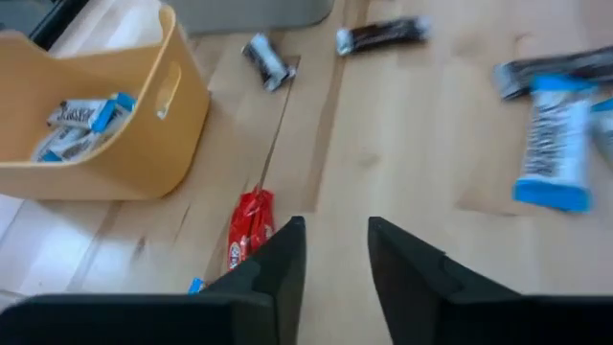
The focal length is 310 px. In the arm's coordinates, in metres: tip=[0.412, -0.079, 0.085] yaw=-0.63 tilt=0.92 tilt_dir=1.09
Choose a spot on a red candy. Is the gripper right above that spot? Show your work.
Red candy: at (251, 225)
Where the gripper would land: (354, 285)
Error right in the picture ≈ -0.063 m
Error up in the picture ≈ 0.037 m
Picture right, in the arm's axes = (cos(yaw), sin(yaw)) = (cos(-0.63), sin(-0.63)) = (0.808, -0.589)
Picture up, in the arm's axes = (-sin(yaw), cos(yaw)) = (0.589, 0.808)
Move = error right × picture right + error up × picture up = -0.063 × (0.808, -0.589) + 0.037 × (0.589, 0.808) = (-0.029, 0.067) m
New position = tip + move = (0.412, -0.079) + (-0.029, 0.067) = (0.383, -0.012) m
Length of the move = √((-0.029)² + 0.067²) = 0.073 m
Lined up (within 0.02 m)? 0.073 ≥ 0.02, so no
